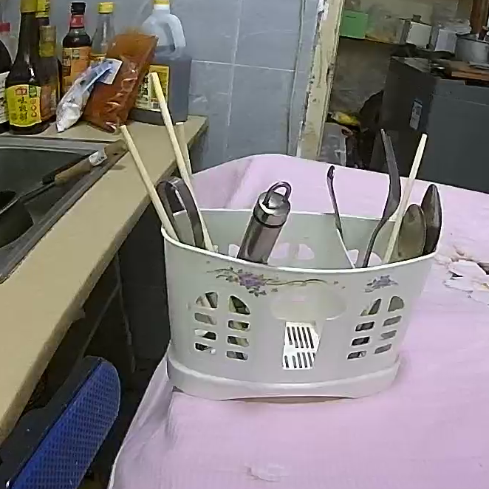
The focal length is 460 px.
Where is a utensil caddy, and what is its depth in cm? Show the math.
Pixel: (305, 323)
Opposite edges: (169, 304), (415, 304)
Size in pixels = 415 - 169 = 246 px
Physical size ≈ 17.2 cm
Distance from the camera = focal length * physical size / size in pixels = 460 * 17.2 / 246 = 32.2 cm
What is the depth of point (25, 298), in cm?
36.5
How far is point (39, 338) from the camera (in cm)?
32.8
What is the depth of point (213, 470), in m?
0.26
